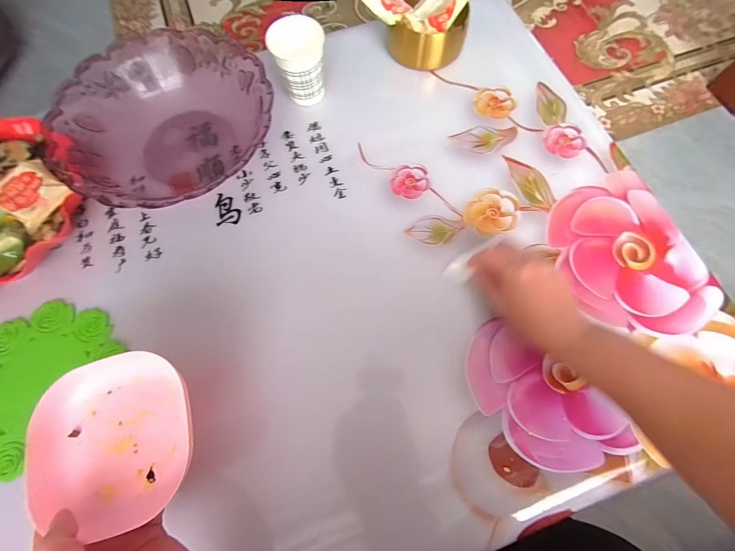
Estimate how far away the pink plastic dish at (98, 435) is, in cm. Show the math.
Endpoints: (107, 357), (107, 539)
True size ≈ 14.6 cm
Size in the image = 539 - 357 = 182 px
Focal length ≈ 320 px
Distance from the camera = focal length · true size / size in the image = 320 · 14.6 / 182 = 25.7 cm
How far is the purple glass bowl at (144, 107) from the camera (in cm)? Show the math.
Endpoints: (43, 118), (271, 118)
True size ≈ 29.2 cm
Size in the image = 271 - 43 = 228 px
Distance from the camera = focal length · true size / size in the image = 320 · 29.2 / 228 = 41.0 cm
